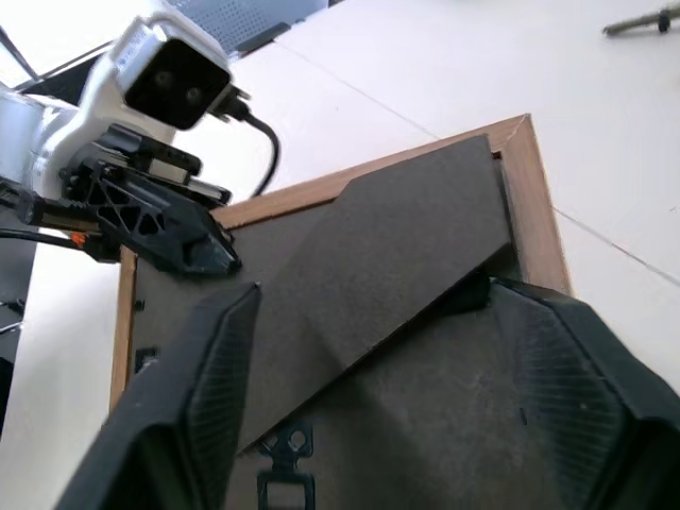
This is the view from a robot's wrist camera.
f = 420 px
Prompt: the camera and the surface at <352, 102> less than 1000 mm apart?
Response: yes

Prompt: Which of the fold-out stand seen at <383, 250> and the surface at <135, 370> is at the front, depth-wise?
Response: the fold-out stand seen at <383, 250>

